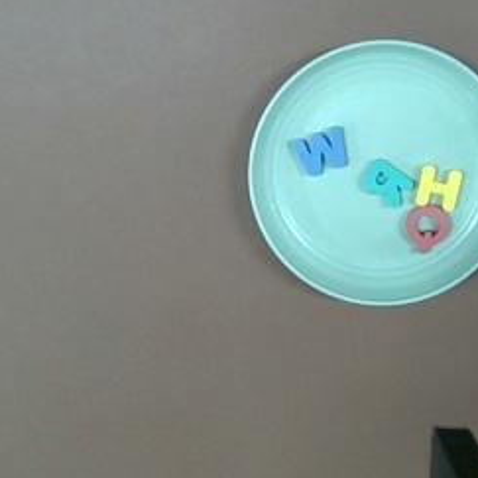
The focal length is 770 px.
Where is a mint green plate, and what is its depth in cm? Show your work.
Location: (410, 105)
Opposite edges: (383, 40), (383, 303)
Size in pixels = 303 - 40 = 263 px
Physical size ~ 19.9 cm
Depth = focal length * physical size / size in pixels = 770 * 19.9 / 263 = 58.3 cm
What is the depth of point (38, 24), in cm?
59.8
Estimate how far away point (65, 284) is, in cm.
63.3
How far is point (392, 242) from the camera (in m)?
0.59
